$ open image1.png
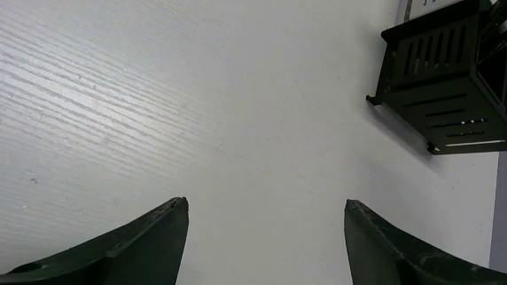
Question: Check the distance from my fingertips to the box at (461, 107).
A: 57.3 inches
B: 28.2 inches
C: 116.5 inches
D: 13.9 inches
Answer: D: 13.9 inches

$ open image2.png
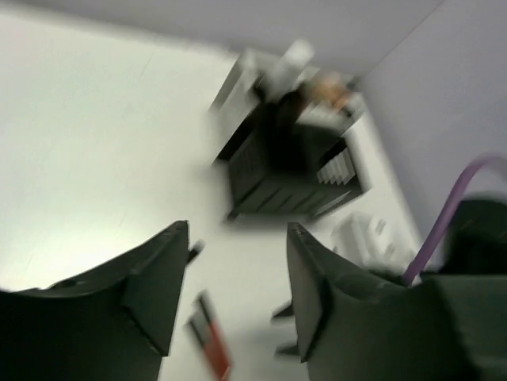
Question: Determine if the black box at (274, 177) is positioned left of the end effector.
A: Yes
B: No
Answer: B: No

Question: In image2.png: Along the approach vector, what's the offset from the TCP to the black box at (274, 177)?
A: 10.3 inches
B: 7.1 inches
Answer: B: 7.1 inches

